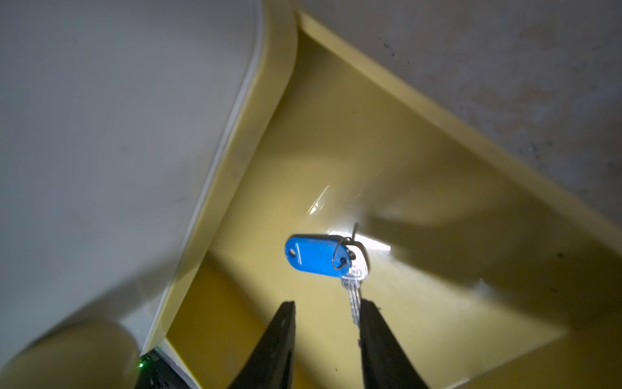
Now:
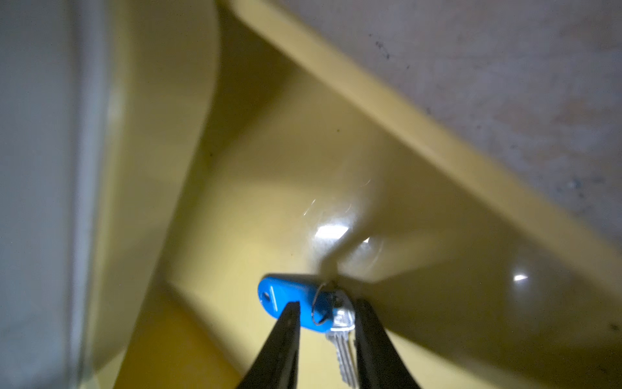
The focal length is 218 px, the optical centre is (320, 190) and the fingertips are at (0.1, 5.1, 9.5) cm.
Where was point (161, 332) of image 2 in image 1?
[203, 287]
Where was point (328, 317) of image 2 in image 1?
[345, 264]
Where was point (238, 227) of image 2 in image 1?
[271, 196]
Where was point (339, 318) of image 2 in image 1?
[353, 269]
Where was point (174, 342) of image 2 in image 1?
[212, 295]
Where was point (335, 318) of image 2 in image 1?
[349, 269]
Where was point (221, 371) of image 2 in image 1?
[248, 320]
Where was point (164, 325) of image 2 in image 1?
[204, 282]
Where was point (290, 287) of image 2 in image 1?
[313, 243]
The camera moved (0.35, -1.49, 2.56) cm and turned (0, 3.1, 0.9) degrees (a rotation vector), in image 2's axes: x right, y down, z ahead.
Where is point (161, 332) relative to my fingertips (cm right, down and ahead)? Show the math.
In image 1: (203, 287)
Lens distortion: small
Corrected for the turn = (203, 287) rotated by (0, -3.1, -0.9) degrees = (189, 292)
Parallax in y = 292 - 332 = -40 px
Pixels from centre = 292 - 190 = 102 px
Depth = (focal length * move down - pixels from centre * move ahead) / parallax = (218 * (-1.49) - 102 * 2.56) / (-40) = (-324.82 - 261.12) / (-40) = -585.94 / (-40) = 14.6 cm
Right of the camera ≈ -10.7 cm
Down from the camera ≈ 8.9 cm
From the fingertips = (right, down, depth) - fingertips = (-10.7, 8.9, 14.6) - (0.1, 5.1, 9.5) = (-10.8, 3.8, 5.1) cm
Between the fingers? no
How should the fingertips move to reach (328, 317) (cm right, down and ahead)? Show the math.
In image 1: (345, 264)
Lens distortion: small
Corrected for the turn = (345, 264) rotated by (0, -3.1, -0.9) degrees = (334, 263)
Parallax in y = 263 - 317 = -54 px
Pixels from centre = 263 - 190 = 73 px
Depth = (focal length * move down - pixels from centre * move ahead) / parallax = (218 * (-1.49) - 73 * 2.56) / (-54) = (-324.82 - 186.88) / (-54) = -511.7 / (-54) = 9.5 cm
Right of the camera ≈ 0.4 cm
Down from the camera ≈ 5.2 cm
From the fingertips = (right, down, depth) - fingertips = (0.4, 5.2, 9.5) - (0.1, 5.1, 9.5) = (0.3, 0.1, 0.0) cm
Between the fingers? yes
